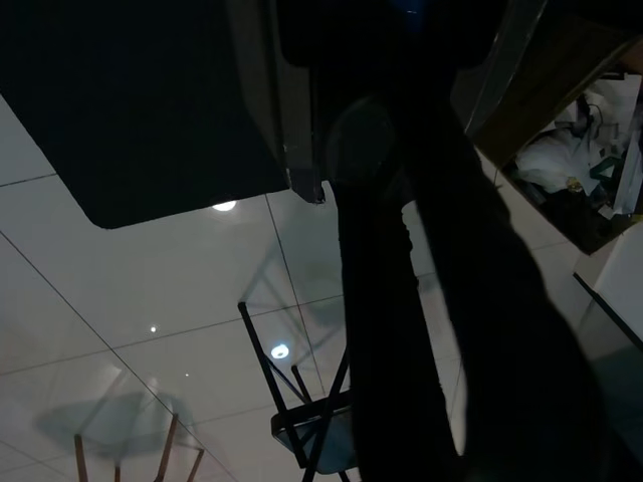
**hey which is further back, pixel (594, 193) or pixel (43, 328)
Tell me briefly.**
Depth comparison of pixel (594, 193) and pixel (43, 328): the farther is pixel (43, 328).

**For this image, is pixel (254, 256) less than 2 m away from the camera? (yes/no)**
Yes.

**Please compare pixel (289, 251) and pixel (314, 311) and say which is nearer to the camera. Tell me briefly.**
Of pixel (289, 251) and pixel (314, 311), the camera is closer to pixel (289, 251).

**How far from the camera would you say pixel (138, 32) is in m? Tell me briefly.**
The distance between the lens and pixel (138, 32) is 0.492 m.

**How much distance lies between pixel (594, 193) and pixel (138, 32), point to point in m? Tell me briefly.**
Straight-line distance, pixel (594, 193) to pixel (138, 32): 0.946 m.

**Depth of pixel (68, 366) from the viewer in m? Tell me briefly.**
Pixel (68, 366) has a depth from the camera of 1.275 m.

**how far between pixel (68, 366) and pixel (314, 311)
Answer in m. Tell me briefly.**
The straight-line distance between pixel (68, 366) and pixel (314, 311) is 0.819 m.

